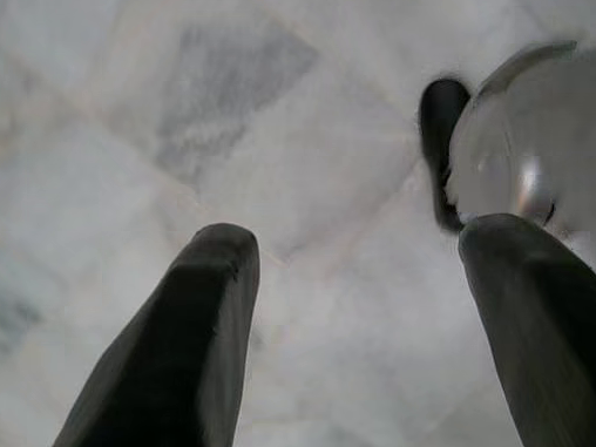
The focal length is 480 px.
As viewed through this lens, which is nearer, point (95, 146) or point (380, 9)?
point (380, 9)

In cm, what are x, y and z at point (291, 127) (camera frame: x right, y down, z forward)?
(-0.8, -12.8, 63.4)

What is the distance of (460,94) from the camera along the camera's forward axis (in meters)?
0.570

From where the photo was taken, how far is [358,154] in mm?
620

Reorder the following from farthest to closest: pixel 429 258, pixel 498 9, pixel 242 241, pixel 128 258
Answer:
pixel 128 258 > pixel 429 258 > pixel 498 9 > pixel 242 241

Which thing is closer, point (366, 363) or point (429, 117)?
point (429, 117)

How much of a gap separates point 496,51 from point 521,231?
0.553 m

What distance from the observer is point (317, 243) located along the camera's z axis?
657mm

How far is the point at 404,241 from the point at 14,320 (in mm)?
631

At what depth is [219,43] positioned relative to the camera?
62.7cm

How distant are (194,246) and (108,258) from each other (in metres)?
0.692

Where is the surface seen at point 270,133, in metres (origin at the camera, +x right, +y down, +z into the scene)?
(-0.036, -0.121, 0.641)

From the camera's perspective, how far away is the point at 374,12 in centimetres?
57.9

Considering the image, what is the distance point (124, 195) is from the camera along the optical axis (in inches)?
27.55

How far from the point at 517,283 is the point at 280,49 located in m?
0.589

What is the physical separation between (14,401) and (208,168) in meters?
0.558

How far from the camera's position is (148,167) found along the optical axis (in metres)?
0.684

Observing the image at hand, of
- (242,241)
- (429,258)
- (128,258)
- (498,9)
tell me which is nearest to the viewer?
(242,241)

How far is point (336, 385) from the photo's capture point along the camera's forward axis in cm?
69.5

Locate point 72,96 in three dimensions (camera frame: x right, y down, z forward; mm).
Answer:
(-314, -177, 681)

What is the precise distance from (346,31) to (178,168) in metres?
0.292

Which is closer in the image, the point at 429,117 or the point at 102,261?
the point at 429,117

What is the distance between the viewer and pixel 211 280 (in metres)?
0.073
